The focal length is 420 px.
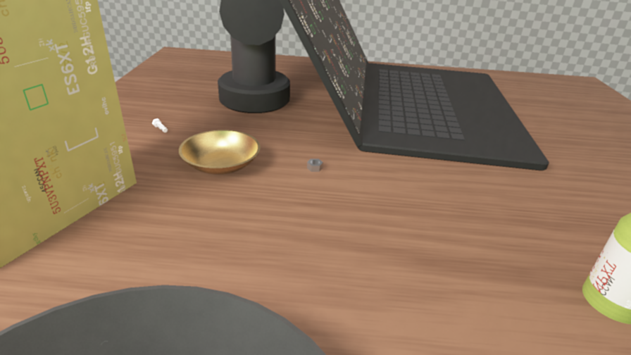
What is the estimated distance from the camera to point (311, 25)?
49.3cm

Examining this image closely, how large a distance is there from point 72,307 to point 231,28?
0.403m

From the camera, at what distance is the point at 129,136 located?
528 millimetres

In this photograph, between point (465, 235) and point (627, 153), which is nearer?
point (465, 235)

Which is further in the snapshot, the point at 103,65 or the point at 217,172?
the point at 217,172

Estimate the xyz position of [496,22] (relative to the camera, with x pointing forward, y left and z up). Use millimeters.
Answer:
(2396, -1044, 894)

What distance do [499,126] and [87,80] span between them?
0.507m

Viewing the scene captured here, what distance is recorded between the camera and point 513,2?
232.8 centimetres

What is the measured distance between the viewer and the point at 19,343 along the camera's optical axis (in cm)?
23.6

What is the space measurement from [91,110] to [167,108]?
243 millimetres

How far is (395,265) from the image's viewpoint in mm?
356

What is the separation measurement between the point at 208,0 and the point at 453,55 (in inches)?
62.17

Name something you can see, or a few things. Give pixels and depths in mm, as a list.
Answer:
- nut [315,165]: 475 mm
- laptop [410,99]: 649 mm
- bowl [219,151]: 499 mm

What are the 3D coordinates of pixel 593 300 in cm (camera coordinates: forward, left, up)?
(32.8, -21.9, -9.7)

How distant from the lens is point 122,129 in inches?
15.90

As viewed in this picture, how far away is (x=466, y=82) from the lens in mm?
734

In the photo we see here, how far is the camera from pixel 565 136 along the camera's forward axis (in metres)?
0.594

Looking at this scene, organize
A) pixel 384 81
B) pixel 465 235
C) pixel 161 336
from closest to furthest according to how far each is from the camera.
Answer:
1. pixel 161 336
2. pixel 465 235
3. pixel 384 81
